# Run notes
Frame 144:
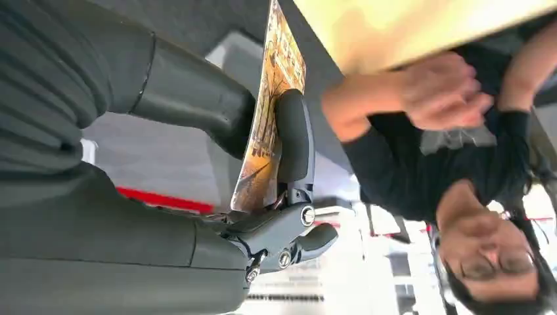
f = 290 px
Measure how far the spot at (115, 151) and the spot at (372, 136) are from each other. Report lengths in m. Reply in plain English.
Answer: Around 2.73 metres, point to point.
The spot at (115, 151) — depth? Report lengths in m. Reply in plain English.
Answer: I'd say 2.73 metres.
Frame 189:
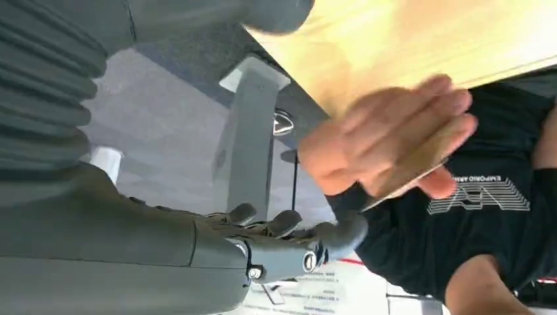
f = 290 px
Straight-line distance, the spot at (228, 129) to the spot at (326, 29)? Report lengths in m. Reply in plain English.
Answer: Looks like 1.07 metres.
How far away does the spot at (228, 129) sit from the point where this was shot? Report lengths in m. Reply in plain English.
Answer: 1.37 metres from the camera.
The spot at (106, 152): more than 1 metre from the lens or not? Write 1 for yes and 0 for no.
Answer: 1
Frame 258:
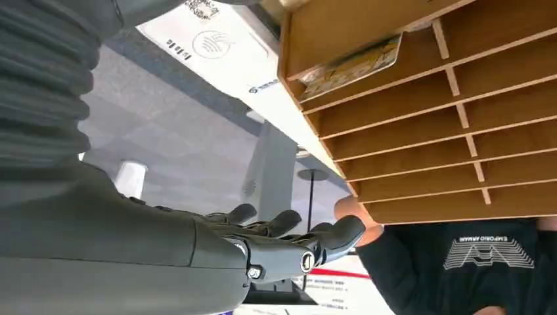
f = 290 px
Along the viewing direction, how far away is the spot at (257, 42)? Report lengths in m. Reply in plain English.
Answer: The depth is 0.23 metres.
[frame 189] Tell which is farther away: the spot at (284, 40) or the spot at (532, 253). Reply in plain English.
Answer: That's the spot at (532, 253).
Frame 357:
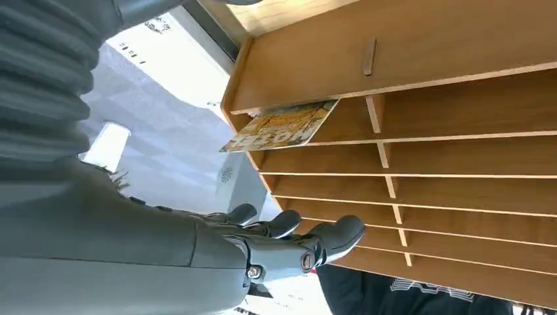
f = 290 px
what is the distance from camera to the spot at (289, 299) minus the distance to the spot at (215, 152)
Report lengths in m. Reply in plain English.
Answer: It's 1.73 metres farther away.
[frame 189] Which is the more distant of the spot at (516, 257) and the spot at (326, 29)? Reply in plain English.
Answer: It's the spot at (516, 257).
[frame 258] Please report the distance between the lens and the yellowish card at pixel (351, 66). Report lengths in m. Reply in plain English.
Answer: Maybe 0.17 metres.
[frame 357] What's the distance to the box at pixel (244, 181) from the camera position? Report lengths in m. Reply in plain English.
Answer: It's roughly 1.41 metres from the lens.
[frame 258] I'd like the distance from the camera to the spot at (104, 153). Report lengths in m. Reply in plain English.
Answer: Close to 2.60 metres.
